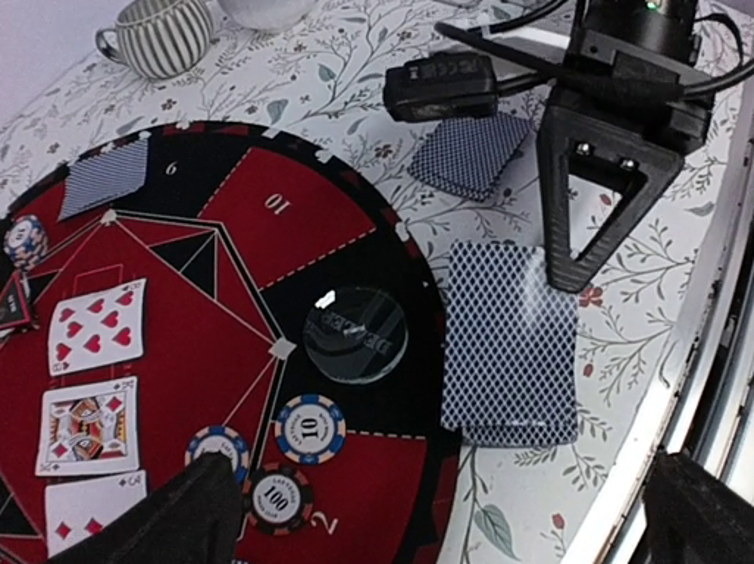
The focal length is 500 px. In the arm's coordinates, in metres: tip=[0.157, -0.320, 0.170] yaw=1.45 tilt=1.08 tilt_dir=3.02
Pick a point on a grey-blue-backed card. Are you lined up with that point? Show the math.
Grey-blue-backed card: pixel (110, 175)
Where the gripper would land if it went straight down: (443, 526)
Error right in the image ≈ -0.287 m
Error up in the image ≈ 0.247 m
Image right, in the arm's axes = (cos(yaw), sin(yaw)) = (cos(1.45), sin(1.45)) = (0.121, 0.993)
Image up, in the arm's axes = (-sin(yaw), cos(yaw)) = (-0.993, 0.121)
Move = error right * image right + error up * image up = -0.287 * (0.121, 0.993) + 0.247 * (-0.993, 0.121) = (-0.280, -0.255) m
Target = tip + move = (0.157, -0.320) + (-0.280, -0.255) = (-0.123, -0.575) m
Distance to move = sqrt((-0.280)^2 + (-0.255)^2) = 0.379 m
Lined up (within 0.02 m)? 0.379 >= 0.02, so no
